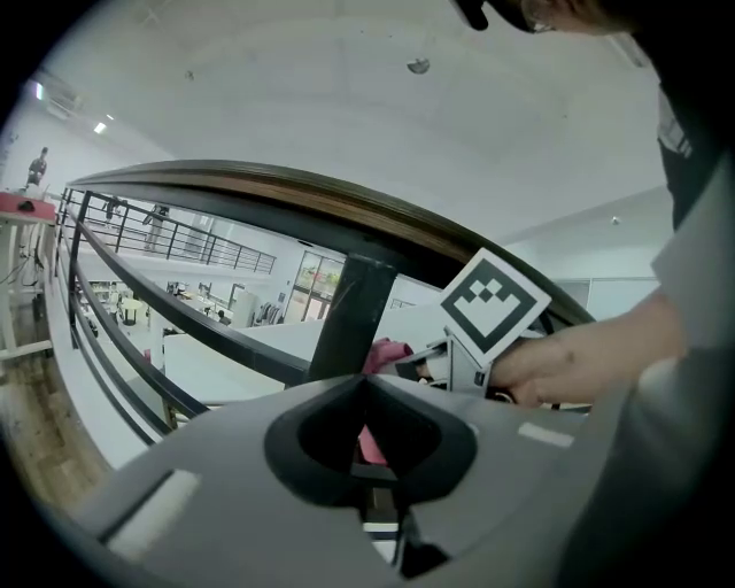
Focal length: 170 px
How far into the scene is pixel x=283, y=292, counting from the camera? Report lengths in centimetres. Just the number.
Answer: 729.6
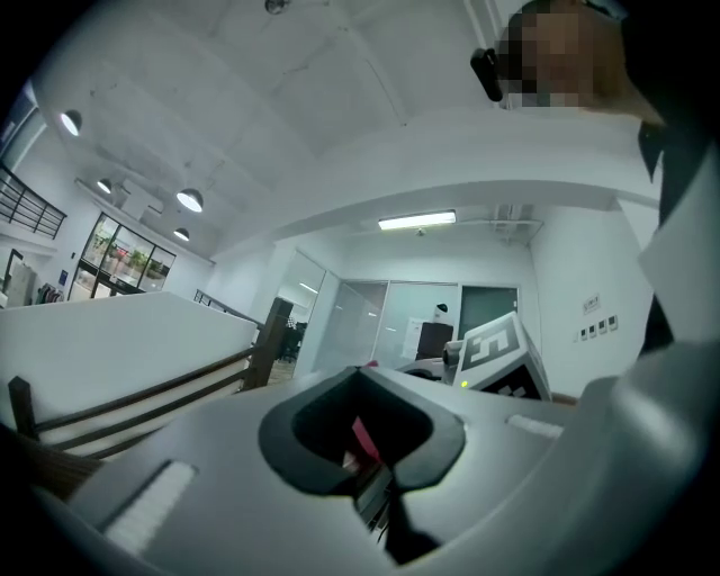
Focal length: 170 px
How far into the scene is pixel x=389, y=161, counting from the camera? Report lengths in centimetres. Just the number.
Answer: 129.7
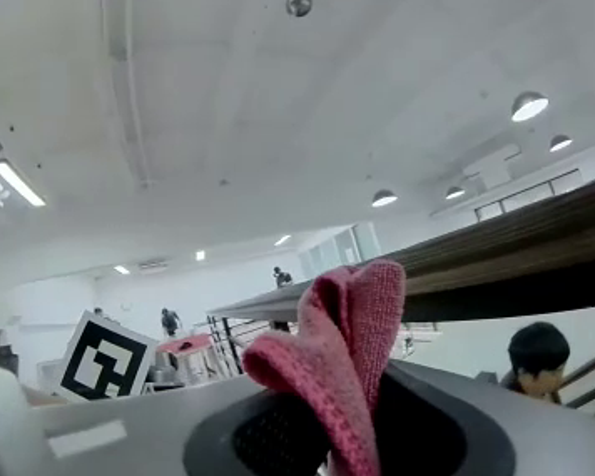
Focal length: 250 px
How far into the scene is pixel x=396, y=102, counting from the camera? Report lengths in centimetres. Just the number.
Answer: 350.5
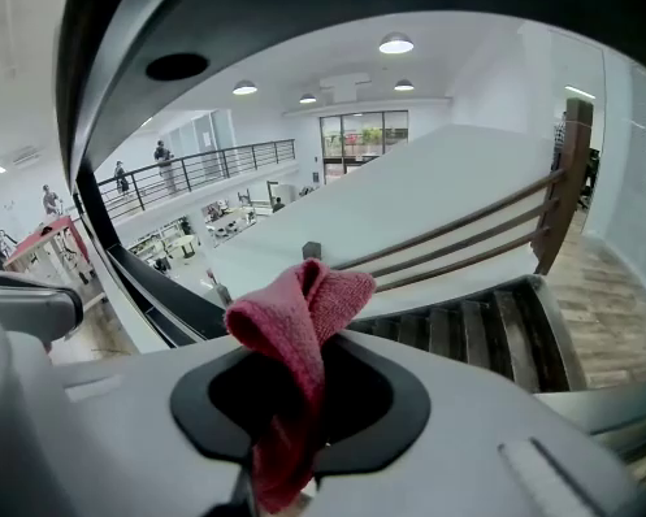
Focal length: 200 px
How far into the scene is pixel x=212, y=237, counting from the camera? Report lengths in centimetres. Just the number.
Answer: 494.9
